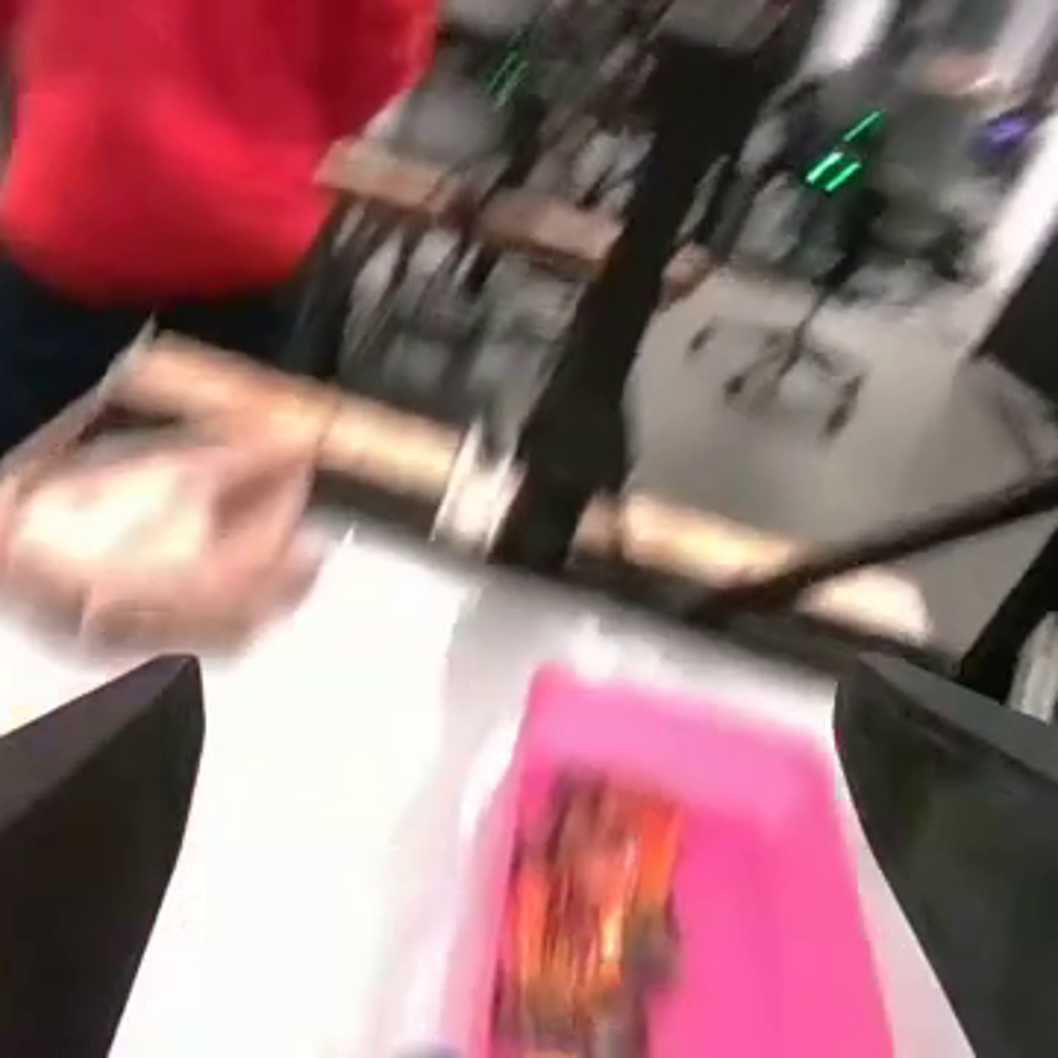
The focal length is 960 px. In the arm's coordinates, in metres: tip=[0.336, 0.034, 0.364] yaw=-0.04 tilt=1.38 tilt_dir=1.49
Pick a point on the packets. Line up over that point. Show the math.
Packets: at (586, 880)
Spot straight below the gripper: below the image
Offset right in the image ≈ 0.136 m
Offset up in the image ≈ 0.259 m
Image right, in the arm's axes = (cos(yaw), sin(yaw)) = (cos(-0.04), sin(-0.04)) = (0.999, -0.040)
Image up, in the arm's axes = (-sin(yaw), cos(yaw)) = (0.040, 0.999)
Move = offset right × image right + offset up × image up = 0.136 × (0.999, -0.040) + 0.259 × (0.040, 0.999) = (0.146, 0.253) m
Goal = tip + move = (0.336, 0.034) + (0.146, 0.253) = (0.482, 0.287) m
Distance to move = √(0.146² + 0.253²) = 0.292 m
Lined up already (within 0.02 m)? 0.292 ≥ 0.02, so no
